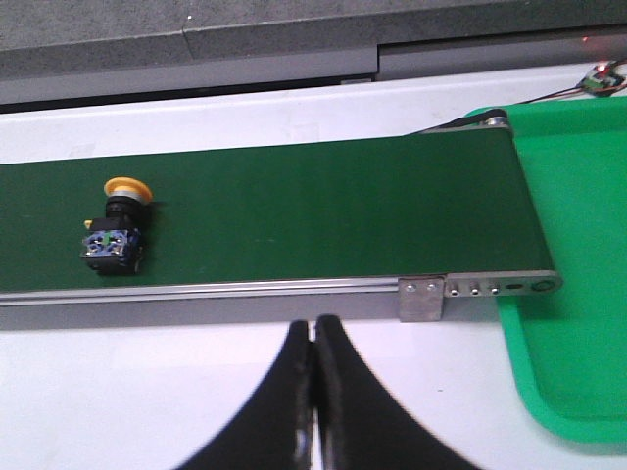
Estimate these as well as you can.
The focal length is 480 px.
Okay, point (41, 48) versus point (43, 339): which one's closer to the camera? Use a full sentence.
Measured from the camera, the closer of point (41, 48) and point (43, 339) is point (43, 339).
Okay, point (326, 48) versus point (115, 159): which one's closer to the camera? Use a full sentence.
Measured from the camera, the closer of point (326, 48) and point (115, 159) is point (115, 159).
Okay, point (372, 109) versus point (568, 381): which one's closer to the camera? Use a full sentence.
Measured from the camera, the closer of point (372, 109) and point (568, 381) is point (568, 381).
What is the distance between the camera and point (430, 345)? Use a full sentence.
Judging by eye, point (430, 345) is 0.390 meters from the camera.
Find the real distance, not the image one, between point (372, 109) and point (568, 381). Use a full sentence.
Between point (372, 109) and point (568, 381), the distance is 0.348 meters.
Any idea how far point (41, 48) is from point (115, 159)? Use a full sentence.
Between point (41, 48) and point (115, 159), the distance is 0.218 meters.
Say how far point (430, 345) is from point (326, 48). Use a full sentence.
The real-world distance between point (430, 345) and point (326, 48) is approximately 0.358 meters.
